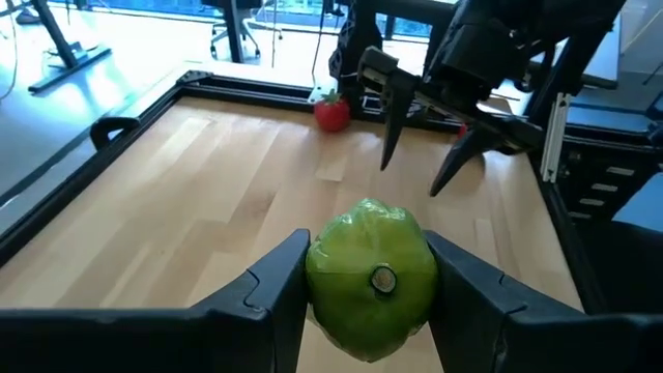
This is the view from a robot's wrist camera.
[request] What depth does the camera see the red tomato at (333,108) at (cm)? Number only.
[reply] 62.4
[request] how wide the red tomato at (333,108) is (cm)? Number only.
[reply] 7.0
